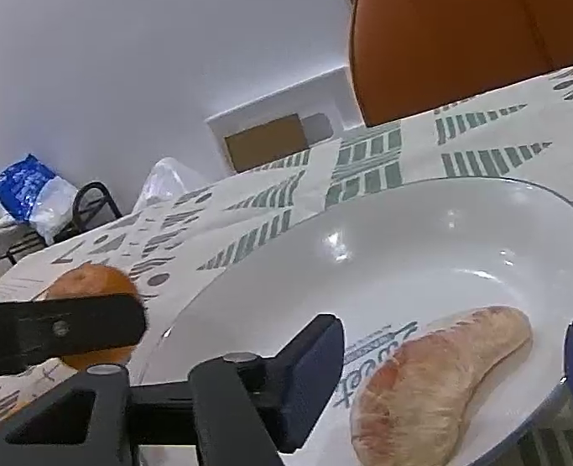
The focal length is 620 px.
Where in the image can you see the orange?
(90, 283)

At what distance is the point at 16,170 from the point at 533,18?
1.824 metres

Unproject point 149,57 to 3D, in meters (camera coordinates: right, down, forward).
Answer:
(-0.441, -0.523, 1.860)

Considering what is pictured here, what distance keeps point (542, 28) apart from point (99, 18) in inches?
59.37

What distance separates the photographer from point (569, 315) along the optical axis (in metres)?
0.208

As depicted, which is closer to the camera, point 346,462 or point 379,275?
point 346,462

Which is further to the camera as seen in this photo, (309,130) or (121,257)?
(309,130)

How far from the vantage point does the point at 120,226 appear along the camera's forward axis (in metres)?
0.640

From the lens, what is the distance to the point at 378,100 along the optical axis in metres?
0.696

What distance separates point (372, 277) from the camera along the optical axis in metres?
0.320

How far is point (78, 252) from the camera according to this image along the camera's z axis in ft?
2.080

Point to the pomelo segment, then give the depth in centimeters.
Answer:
[437,394], 21.8 centimeters

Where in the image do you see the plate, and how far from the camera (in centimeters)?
(433, 238), 30.7 centimeters

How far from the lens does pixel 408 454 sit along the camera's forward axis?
205 mm

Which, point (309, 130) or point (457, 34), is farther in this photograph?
point (309, 130)

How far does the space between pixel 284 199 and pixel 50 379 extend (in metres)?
0.222

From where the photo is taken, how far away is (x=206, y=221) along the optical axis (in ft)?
1.712

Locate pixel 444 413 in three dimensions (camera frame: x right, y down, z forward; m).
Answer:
(0.054, 0.065, 0.212)

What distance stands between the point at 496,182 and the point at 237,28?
1.597 m

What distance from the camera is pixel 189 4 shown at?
1755mm
